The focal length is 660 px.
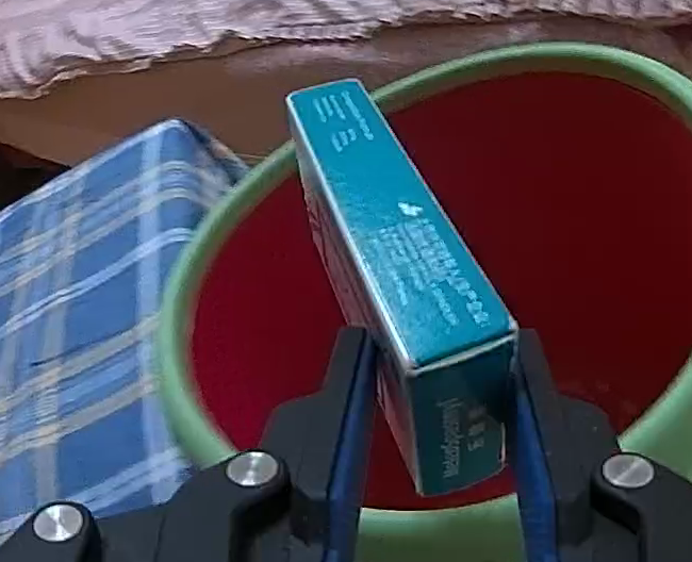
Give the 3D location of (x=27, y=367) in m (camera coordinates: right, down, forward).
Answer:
(-0.177, 0.053, 0.331)

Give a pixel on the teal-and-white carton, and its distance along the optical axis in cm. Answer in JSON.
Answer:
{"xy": [407, 285], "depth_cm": 11.0}

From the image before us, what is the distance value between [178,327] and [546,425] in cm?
19.9

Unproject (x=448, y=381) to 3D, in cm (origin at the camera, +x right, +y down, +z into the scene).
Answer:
(1.6, 1.6, 10.2)

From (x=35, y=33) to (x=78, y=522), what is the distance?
5.155 ft

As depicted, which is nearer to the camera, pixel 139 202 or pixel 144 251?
pixel 144 251

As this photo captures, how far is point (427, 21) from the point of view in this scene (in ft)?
2.122

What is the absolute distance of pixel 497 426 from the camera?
0.373 ft

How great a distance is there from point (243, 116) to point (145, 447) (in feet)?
2.355

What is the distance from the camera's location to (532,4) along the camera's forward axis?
0.563m

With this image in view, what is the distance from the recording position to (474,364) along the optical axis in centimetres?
10.1

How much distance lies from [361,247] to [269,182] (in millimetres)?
218

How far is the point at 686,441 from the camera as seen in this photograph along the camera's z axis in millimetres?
166

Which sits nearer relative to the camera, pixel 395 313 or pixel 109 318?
pixel 395 313

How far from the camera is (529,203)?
1.144 ft

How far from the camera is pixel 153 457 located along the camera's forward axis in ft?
0.832

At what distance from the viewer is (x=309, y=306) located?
354mm

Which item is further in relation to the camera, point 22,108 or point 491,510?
point 22,108
